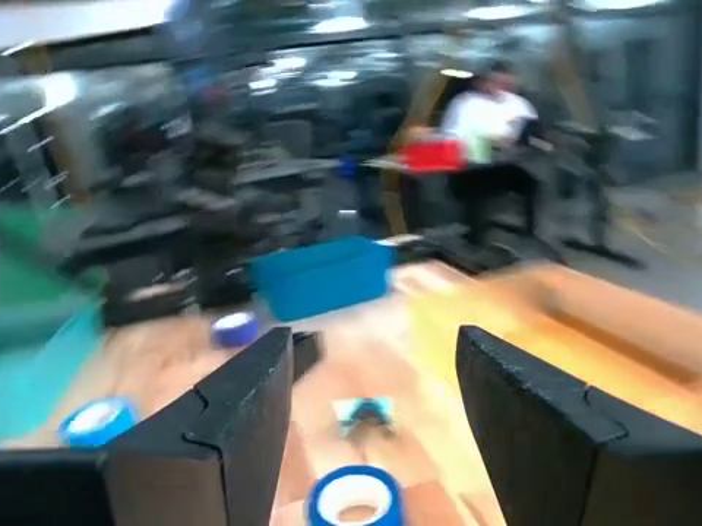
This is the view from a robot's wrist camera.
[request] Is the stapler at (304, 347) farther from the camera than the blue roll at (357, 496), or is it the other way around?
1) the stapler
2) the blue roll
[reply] 1)
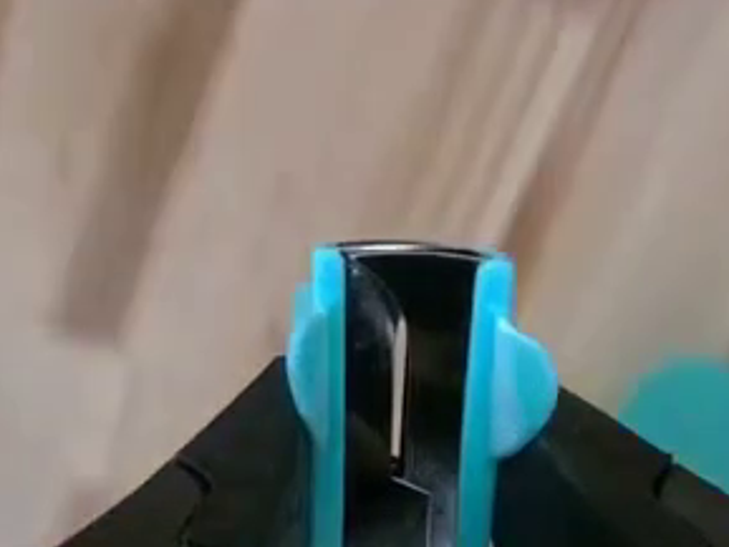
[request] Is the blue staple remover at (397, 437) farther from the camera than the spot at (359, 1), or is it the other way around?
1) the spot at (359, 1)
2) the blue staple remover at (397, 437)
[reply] 1)
